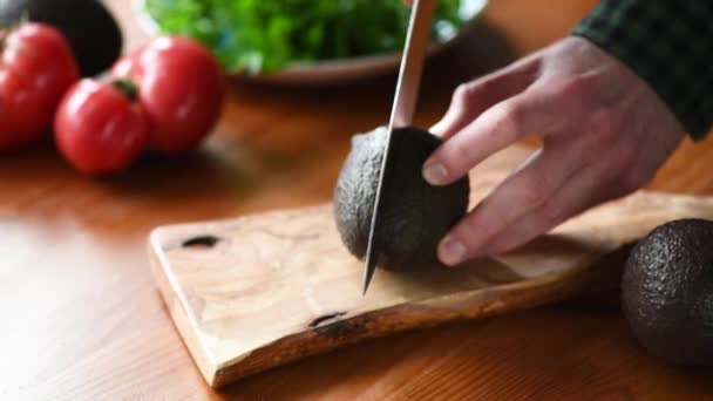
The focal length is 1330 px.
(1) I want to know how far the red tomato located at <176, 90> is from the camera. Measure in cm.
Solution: 81.6 cm
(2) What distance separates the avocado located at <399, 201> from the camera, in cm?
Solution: 65.3 cm
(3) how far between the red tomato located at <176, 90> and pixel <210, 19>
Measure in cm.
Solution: 13.5 cm
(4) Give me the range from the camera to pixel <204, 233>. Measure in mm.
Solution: 716 mm
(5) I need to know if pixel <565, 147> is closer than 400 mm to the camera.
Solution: no
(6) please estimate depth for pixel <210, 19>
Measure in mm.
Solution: 936 mm
